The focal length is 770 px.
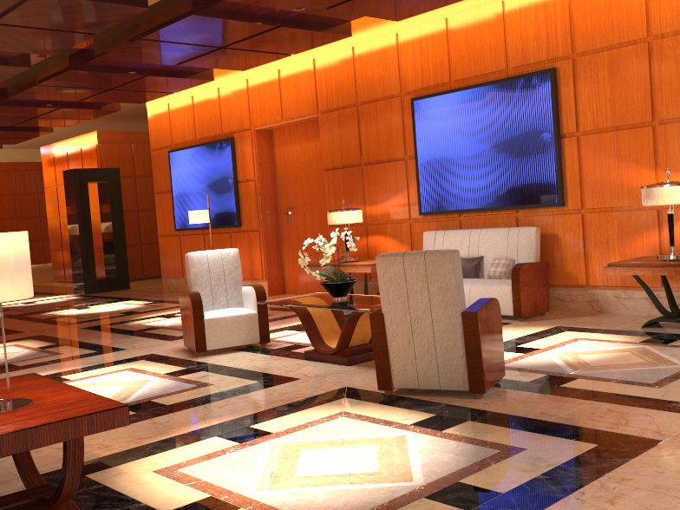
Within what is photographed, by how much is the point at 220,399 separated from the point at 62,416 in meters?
2.45

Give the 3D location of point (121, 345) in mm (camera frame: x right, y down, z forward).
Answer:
(-2340, 972, 8228)

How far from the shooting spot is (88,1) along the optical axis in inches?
267

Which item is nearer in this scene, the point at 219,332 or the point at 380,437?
the point at 380,437

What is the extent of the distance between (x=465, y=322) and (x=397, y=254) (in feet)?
1.97

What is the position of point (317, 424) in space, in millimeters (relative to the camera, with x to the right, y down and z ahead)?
(-132, 1008, 4579)

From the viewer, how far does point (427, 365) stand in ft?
16.4

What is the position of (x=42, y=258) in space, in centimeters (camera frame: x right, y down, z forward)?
(-1016, 13, 2618)

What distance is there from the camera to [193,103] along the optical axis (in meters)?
13.1

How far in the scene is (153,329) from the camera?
9356 millimetres

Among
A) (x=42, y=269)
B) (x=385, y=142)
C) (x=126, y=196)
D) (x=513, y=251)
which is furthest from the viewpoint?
(x=42, y=269)

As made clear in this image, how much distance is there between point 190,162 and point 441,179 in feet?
18.4

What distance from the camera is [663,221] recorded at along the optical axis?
24.3ft

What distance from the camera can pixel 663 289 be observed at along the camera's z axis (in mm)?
7482

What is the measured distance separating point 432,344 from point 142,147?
574 inches

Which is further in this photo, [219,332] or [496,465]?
[219,332]

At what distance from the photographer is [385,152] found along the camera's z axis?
9.96 metres

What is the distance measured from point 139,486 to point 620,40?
622 cm

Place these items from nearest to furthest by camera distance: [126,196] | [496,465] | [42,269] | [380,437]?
[496,465]
[380,437]
[126,196]
[42,269]

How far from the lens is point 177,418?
16.3 ft

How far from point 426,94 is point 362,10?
1831mm

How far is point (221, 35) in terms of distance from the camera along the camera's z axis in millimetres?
8392

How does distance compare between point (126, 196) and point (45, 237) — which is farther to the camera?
point (45, 237)
